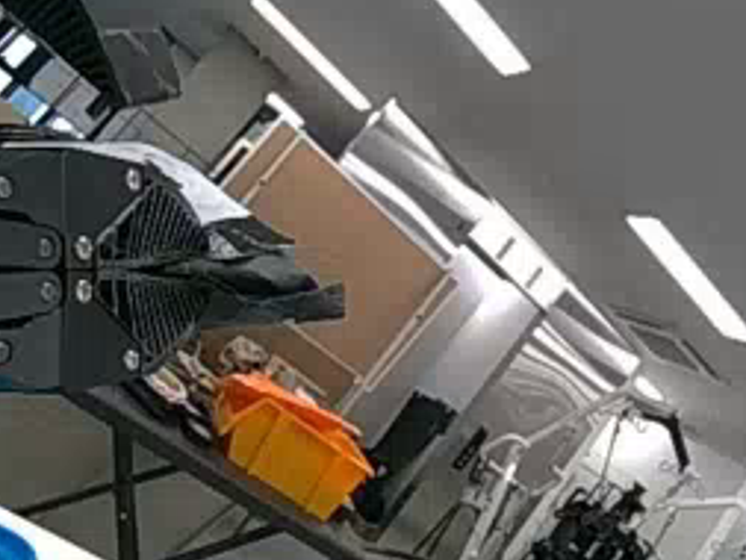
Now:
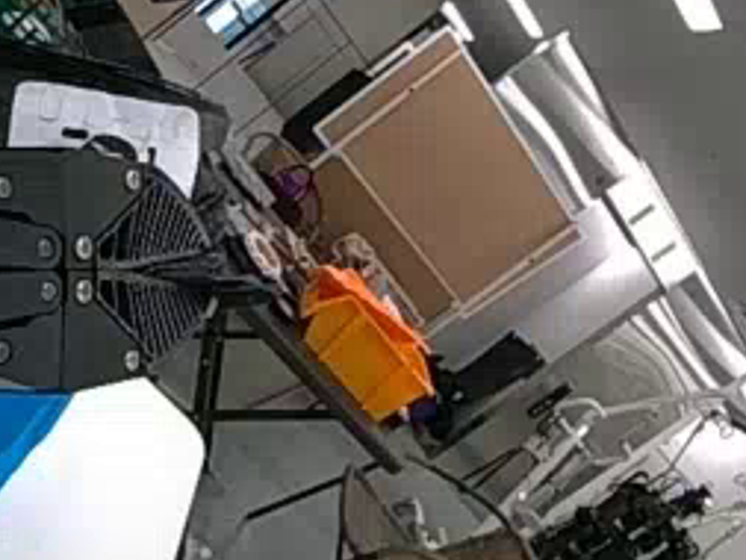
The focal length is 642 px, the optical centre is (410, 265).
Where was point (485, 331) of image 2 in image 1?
[391, 399]
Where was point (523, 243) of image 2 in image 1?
[406, 302]
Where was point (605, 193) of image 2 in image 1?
[468, 237]
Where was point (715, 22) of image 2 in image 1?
[521, 63]
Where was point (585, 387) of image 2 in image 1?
[501, 425]
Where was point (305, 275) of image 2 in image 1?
[208, 391]
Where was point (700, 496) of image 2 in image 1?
[636, 494]
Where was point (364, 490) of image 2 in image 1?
out of view
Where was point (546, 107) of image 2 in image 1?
[392, 171]
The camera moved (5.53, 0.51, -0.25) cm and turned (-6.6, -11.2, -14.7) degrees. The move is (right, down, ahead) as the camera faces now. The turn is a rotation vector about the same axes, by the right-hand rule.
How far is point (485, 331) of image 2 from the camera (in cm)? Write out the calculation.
In image 1: (391, 399)
Lens distortion: small
With the camera's turn undone = (391, 399) rotated by (6.6, 11.2, 14.7) degrees = (492, 332)
Parallax in x = 492 - 485 = 7 px, too small to triangulate
Depth ≈ 545.6 cm
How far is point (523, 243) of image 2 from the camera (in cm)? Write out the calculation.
In image 1: (406, 302)
Lens distortion: small
With the camera's turn undone = (406, 302) rotated by (6.6, 11.2, 14.7) degrees = (532, 243)
Parallax in x = 532 - 523 = 9 px, too small to triangulate
Depth ≈ 384.9 cm
